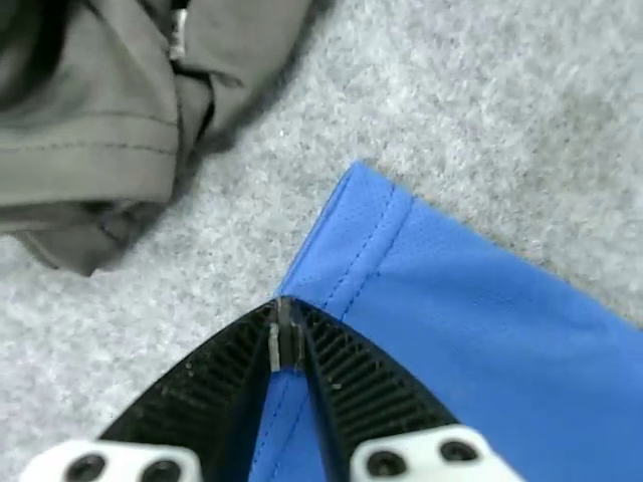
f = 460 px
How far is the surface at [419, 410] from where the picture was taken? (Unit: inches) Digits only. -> 3.3
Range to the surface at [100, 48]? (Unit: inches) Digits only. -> 3.7
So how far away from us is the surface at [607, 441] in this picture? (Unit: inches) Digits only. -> 5.1
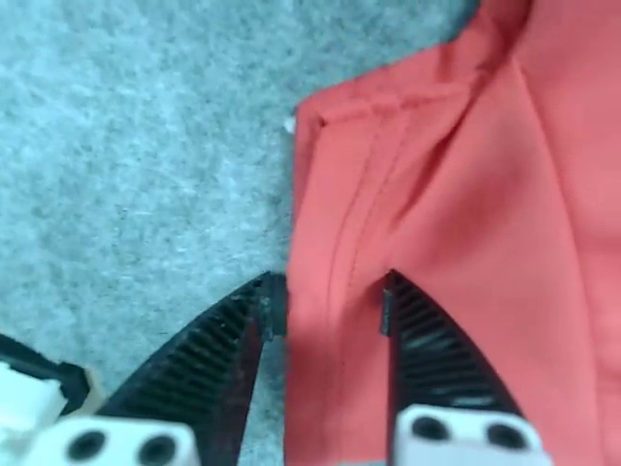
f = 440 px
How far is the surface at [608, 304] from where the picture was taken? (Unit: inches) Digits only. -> 4.7
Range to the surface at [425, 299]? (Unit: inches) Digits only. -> 4.3
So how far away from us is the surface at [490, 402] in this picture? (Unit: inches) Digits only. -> 3.2
